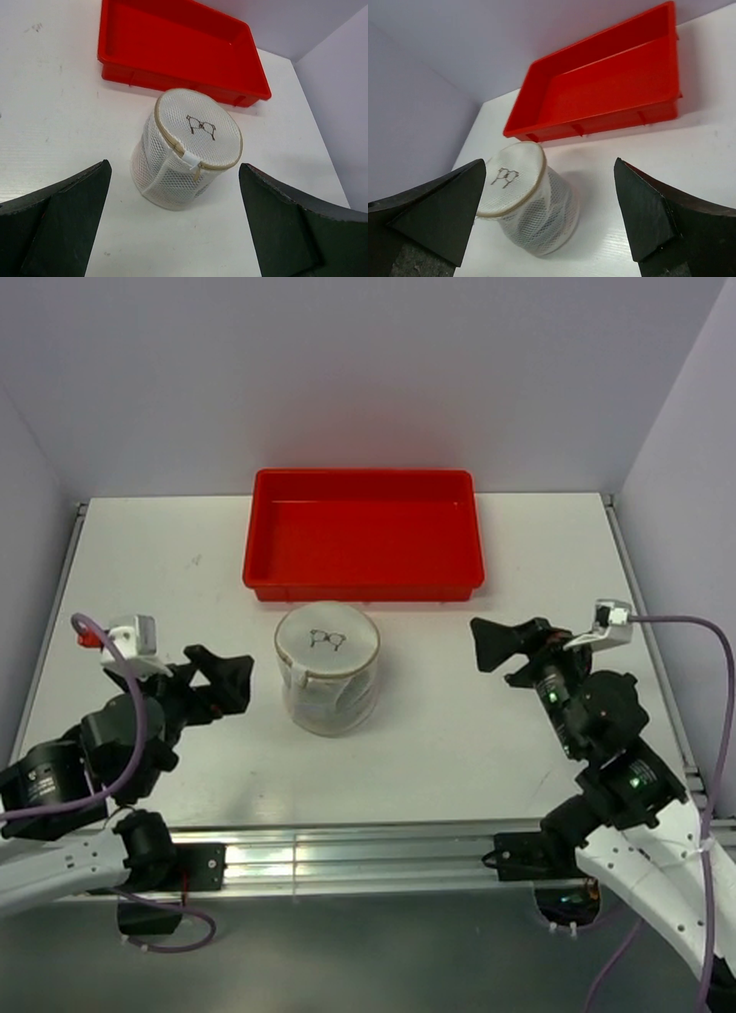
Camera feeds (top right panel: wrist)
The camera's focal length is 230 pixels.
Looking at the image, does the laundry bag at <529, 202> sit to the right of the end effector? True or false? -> False.
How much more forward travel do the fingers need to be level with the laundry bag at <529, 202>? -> 0.065 m.
